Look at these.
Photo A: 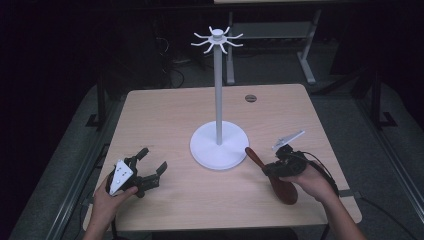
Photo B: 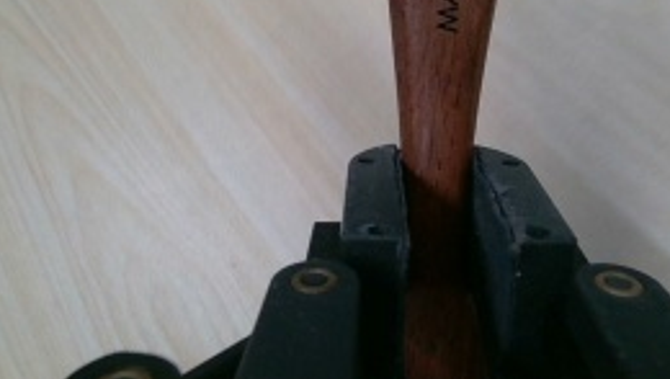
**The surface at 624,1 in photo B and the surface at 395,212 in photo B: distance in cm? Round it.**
Approximately 13 centimeters.

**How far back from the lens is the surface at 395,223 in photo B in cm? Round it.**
Maybe 8 centimeters.

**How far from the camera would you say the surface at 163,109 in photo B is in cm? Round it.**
It's 19 centimeters away.

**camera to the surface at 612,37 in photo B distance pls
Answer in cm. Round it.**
16 centimeters from the camera.

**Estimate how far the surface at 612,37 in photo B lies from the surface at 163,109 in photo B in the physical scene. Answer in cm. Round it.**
Around 15 centimeters.

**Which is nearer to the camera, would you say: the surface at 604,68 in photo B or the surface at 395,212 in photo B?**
Pretty sure it's the surface at 395,212 in photo B.

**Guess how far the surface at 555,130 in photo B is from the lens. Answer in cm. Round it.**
It's roughly 16 centimeters from the lens.

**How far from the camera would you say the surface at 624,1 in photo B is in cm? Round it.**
Estimated at 16 centimeters.

